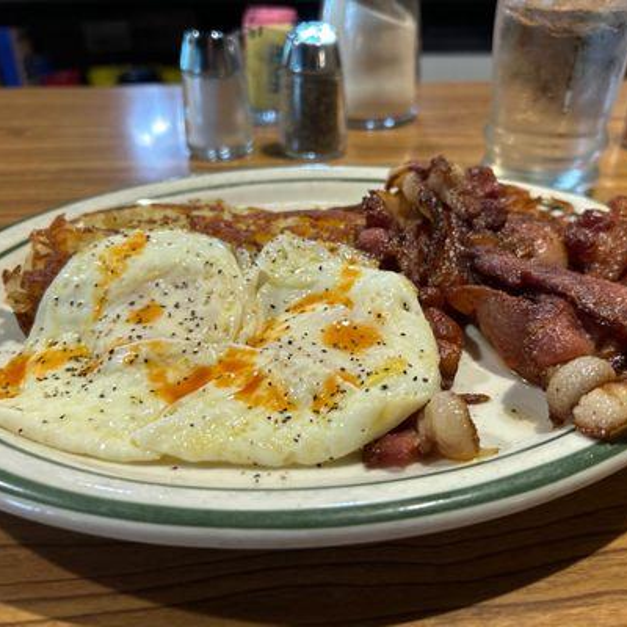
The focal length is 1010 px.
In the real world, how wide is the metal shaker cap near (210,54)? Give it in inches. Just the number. 1.2
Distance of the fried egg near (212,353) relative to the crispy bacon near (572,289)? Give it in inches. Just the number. 4.8
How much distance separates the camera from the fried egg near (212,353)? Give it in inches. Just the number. 12.7
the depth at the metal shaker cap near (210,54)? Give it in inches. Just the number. 20.5
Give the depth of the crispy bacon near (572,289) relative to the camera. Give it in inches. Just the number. 13.3
